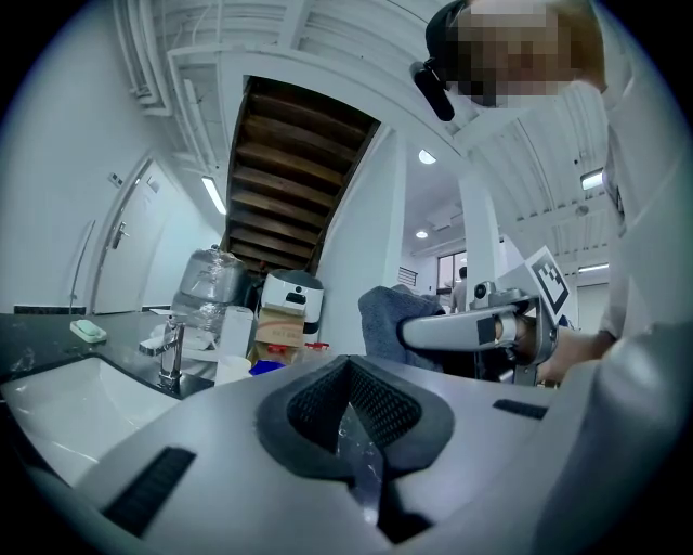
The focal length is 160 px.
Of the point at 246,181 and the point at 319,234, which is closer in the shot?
the point at 246,181

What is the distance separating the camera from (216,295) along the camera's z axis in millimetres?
1132

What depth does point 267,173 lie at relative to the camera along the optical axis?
1.51m

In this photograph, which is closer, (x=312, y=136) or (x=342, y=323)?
(x=342, y=323)

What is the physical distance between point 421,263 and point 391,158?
6.86 metres

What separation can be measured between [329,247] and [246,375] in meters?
1.99

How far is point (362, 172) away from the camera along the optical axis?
5.767ft

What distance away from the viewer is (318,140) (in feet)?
4.24

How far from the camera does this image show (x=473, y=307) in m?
0.17

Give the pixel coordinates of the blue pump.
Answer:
(267, 368)

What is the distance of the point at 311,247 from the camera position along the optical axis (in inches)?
89.59

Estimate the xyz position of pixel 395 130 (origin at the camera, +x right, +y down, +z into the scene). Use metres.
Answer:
(0.436, -1.278, 1.123)

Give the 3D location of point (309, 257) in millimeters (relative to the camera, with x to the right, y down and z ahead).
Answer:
(-530, -264, 2299)

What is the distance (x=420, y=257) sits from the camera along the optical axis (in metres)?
7.24

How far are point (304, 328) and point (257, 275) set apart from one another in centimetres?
140.1

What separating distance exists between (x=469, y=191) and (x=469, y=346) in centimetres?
184.4

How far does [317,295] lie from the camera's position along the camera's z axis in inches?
55.67

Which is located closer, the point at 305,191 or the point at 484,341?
the point at 484,341
